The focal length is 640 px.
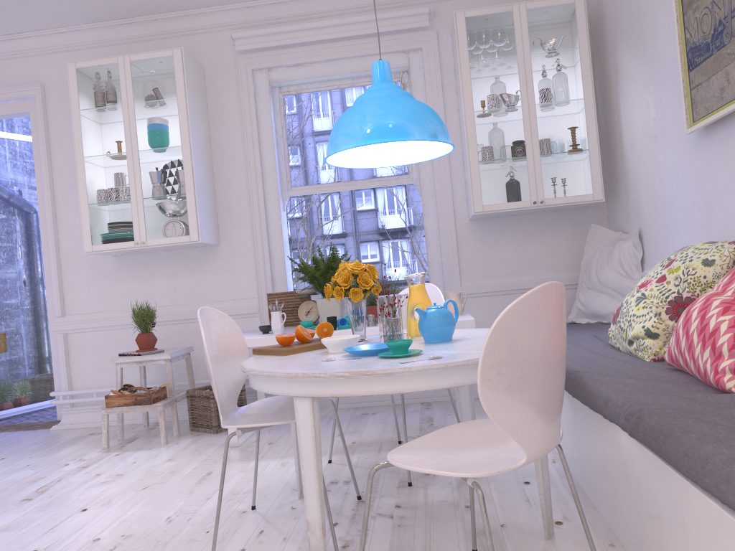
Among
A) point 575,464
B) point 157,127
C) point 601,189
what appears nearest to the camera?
point 575,464

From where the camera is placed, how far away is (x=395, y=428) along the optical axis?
3732 mm

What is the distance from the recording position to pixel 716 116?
8.29 feet

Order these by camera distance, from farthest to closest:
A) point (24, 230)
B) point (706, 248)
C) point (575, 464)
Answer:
point (24, 230)
point (575, 464)
point (706, 248)

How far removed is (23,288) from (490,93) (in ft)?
13.9

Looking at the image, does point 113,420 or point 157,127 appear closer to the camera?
point 157,127

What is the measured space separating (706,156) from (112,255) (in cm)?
388

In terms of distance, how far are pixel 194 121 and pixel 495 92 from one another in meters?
2.02

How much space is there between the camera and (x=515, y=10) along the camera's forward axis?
4.03 metres

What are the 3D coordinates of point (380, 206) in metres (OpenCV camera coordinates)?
(0.16, -0.86, 7.86)

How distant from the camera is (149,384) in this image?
4.61 metres

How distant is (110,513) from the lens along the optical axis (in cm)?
270

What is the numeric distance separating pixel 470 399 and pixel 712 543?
1.51 meters

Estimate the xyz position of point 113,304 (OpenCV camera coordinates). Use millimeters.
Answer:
(-1874, 215, 4702)

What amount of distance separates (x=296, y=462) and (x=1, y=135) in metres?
4.46

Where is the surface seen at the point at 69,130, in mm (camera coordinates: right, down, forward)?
(-2209, -1079, 4727)

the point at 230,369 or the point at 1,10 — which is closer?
the point at 230,369

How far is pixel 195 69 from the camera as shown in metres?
4.46

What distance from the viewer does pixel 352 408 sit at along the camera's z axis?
4.43 metres

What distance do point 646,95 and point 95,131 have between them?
136 inches

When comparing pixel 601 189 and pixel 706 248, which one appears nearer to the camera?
pixel 706 248

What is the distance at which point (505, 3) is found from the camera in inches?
174

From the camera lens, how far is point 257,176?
181 inches
